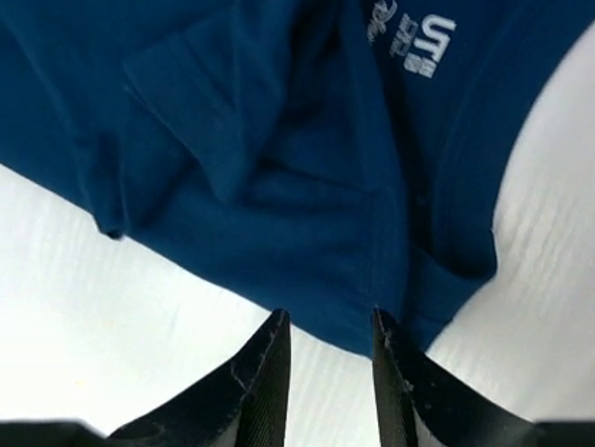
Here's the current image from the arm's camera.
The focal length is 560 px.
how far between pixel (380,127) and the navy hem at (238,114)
5.1 cm.
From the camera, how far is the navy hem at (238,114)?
20.1 cm.
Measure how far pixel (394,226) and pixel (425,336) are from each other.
4.9 cm.
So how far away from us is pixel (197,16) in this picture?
21.2 cm.
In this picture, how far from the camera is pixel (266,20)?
19.0 cm.
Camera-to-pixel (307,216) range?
22.3 cm.
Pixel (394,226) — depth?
21.1 cm.
